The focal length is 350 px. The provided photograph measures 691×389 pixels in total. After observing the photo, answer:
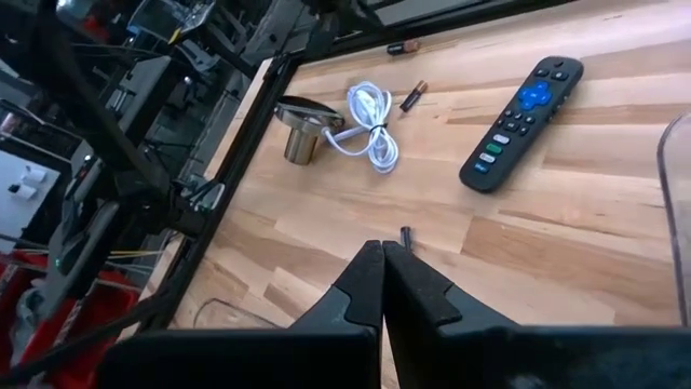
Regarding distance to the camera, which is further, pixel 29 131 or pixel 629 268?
pixel 29 131

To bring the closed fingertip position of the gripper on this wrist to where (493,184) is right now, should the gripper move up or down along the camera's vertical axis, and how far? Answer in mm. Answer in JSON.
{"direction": "up", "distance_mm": 28}

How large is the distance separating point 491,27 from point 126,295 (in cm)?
236.3

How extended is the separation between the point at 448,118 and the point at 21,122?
300.4 cm

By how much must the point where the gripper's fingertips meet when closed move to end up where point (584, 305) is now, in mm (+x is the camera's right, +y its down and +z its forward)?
(151, 58, 132)

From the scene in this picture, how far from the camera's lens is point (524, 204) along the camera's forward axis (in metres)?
0.298

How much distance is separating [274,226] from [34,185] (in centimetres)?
252.0

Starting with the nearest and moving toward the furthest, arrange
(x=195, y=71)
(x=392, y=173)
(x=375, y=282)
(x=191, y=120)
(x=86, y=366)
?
(x=375, y=282) → (x=392, y=173) → (x=86, y=366) → (x=195, y=71) → (x=191, y=120)

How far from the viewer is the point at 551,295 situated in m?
0.257

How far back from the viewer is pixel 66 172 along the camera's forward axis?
235.7 cm

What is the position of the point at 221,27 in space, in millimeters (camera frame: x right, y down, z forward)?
(-836, -1081, 2249)

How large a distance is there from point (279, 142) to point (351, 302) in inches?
22.97

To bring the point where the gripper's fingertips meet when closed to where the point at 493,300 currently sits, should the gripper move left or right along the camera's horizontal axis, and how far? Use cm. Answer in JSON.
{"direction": "right", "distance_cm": 10.4}

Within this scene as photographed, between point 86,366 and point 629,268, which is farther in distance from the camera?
point 86,366

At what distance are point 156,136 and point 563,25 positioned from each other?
3573mm

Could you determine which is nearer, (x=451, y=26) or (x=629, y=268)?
(x=629, y=268)

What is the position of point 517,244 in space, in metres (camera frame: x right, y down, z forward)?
(0.137, 0.041, 0.288)

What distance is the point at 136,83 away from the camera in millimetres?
1048

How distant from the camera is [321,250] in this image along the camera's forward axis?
0.439 meters

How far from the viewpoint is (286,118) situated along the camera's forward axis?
45.3 centimetres

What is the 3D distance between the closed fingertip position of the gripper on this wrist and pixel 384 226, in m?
0.280

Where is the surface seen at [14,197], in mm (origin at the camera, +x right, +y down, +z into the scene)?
(-2050, 12, 2114)

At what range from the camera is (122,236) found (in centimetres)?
99.1

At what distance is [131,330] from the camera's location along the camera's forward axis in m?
0.656

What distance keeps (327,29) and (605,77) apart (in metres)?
0.300

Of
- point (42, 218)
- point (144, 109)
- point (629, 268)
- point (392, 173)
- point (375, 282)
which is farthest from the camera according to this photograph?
point (42, 218)

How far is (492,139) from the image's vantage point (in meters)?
0.320
